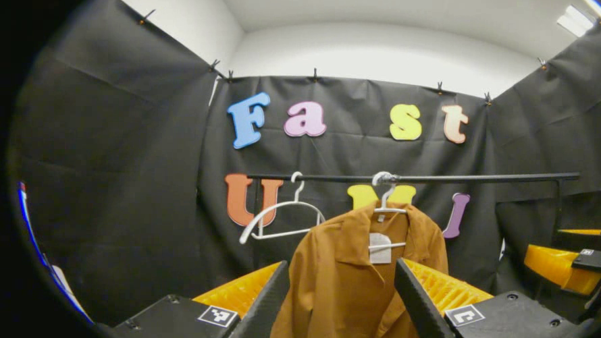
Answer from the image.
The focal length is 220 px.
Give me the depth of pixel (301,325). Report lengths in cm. 35.3
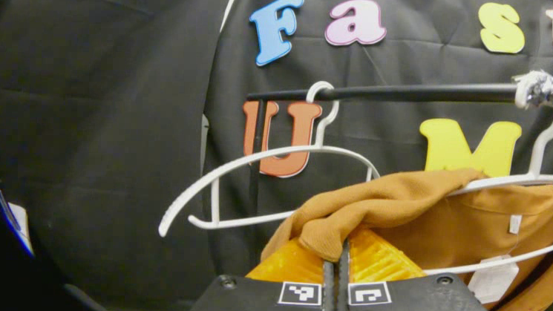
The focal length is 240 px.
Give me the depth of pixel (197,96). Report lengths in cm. 84.3
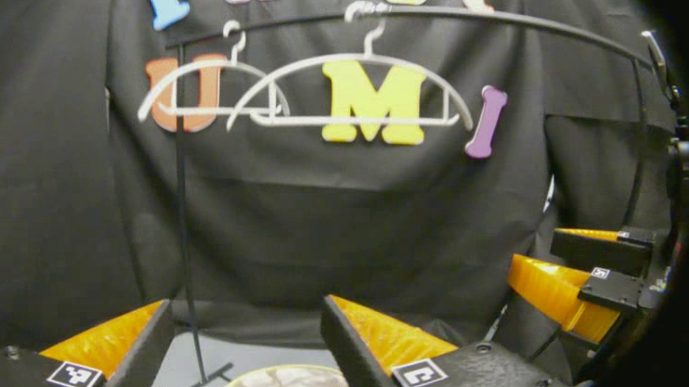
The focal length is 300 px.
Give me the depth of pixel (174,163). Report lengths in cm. 89.6
